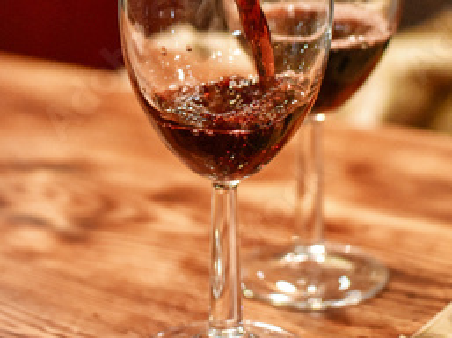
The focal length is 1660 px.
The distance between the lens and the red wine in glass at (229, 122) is 62.4 cm.
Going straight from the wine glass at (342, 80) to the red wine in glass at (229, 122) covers 10.3 cm.
